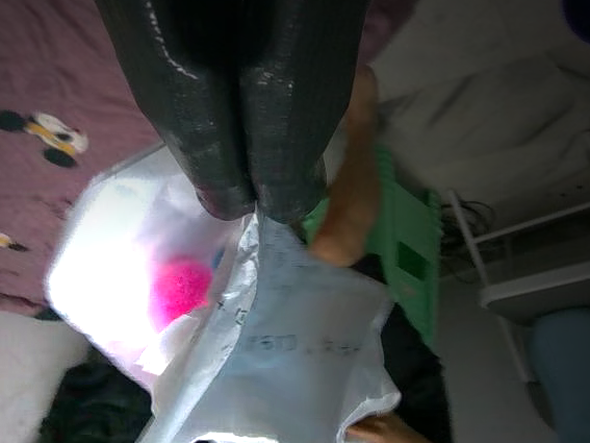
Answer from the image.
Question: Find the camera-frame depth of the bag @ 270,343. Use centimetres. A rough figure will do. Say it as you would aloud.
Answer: Thirteen centimetres.

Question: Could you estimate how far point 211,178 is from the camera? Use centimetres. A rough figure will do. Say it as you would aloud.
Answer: Eight centimetres.

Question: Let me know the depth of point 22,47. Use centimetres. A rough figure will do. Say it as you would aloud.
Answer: Fifty centimetres.

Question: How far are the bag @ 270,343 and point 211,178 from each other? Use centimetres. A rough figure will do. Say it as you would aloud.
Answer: Seven centimetres.

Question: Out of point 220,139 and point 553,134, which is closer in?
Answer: Point 220,139.

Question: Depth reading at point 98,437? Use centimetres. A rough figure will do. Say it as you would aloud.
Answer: Ninety-four centimetres.

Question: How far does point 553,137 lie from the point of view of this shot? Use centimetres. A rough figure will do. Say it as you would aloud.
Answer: One hundred fourteen centimetres.

